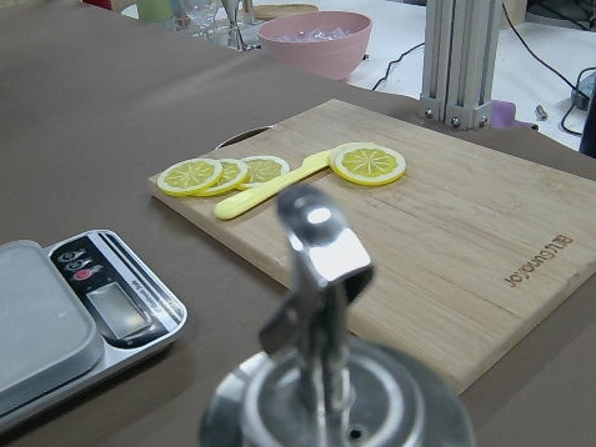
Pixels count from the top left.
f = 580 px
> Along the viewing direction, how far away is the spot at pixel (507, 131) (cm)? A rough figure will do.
56 centimeters.
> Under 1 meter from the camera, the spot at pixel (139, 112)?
Yes.
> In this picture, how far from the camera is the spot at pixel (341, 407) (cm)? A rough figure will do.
10 centimeters.
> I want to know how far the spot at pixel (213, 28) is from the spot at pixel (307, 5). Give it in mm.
366 millimeters.
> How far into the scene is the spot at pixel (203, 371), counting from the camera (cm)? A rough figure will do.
34 centimeters.
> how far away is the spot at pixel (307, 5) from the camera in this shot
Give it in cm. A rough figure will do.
144 centimeters.
